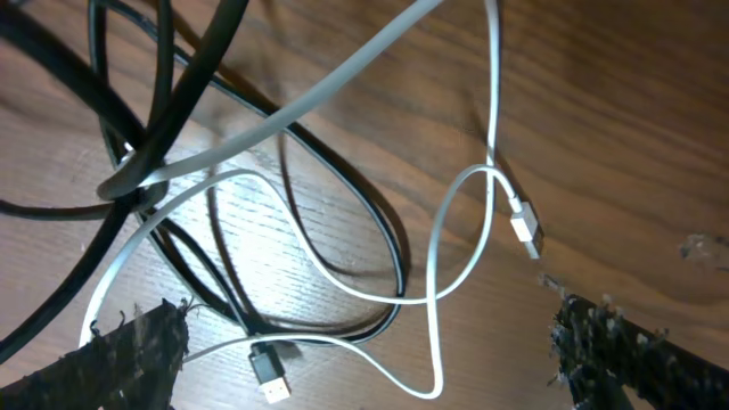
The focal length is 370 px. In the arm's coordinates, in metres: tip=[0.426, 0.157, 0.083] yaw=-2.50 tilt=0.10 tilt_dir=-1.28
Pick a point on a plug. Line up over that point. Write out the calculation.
Plug: pixel (525, 222)
Where the gripper would land: (355, 212)
Error right in the picture ~ 0.083 m
Error up in the picture ~ -0.003 m
Picture right, in the arm's axes = (cos(yaw), sin(yaw)) = (cos(-2.50), sin(-2.50)) = (-0.801, -0.598)
Picture up, in the arm's axes = (-sin(yaw), cos(yaw)) = (0.598, -0.801)
Move = error right * picture right + error up * picture up = 0.083 * (-0.801, -0.598) + (-0.003) * (0.598, -0.801) = (-0.068, -0.047) m
Goal = tip + move = (0.426, 0.157) + (-0.068, -0.047) = (0.358, 0.110) m
Distance to move = sqrt((-0.068)**2 + (-0.047)**2) = 0.083 m
Lined up before moving (within 0.02 m)? 0.083 >= 0.02, so no
